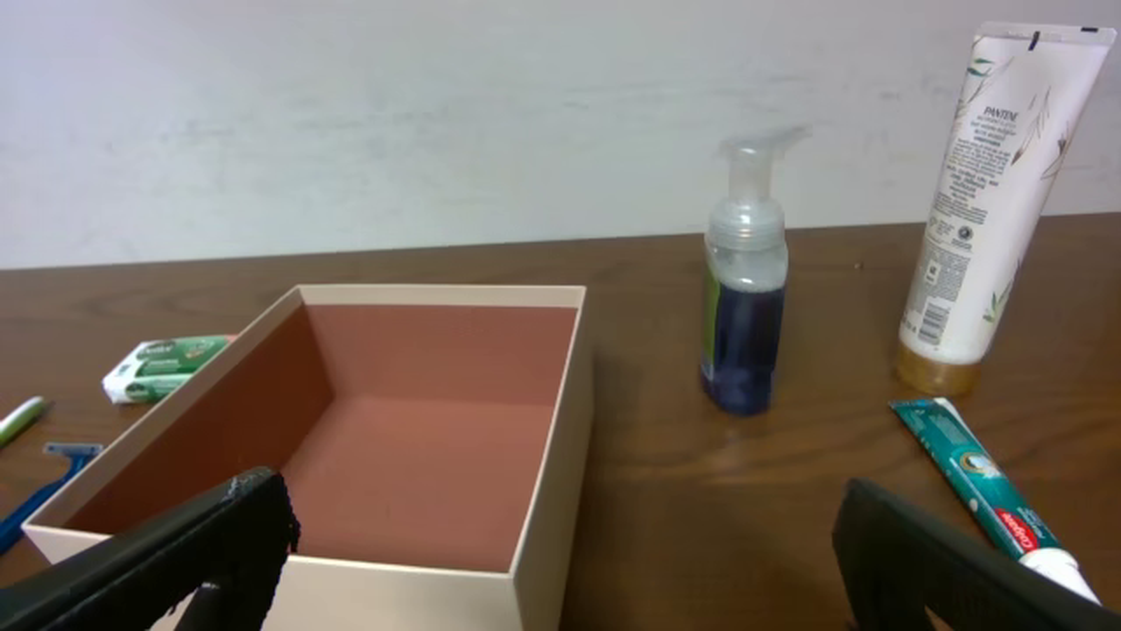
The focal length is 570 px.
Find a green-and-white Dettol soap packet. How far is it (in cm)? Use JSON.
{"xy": [162, 365], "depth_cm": 41.0}
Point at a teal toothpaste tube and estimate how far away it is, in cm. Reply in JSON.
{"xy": [1013, 526], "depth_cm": 25.4}
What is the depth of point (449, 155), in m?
0.578
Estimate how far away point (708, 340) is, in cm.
35.6
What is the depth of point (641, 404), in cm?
37.5
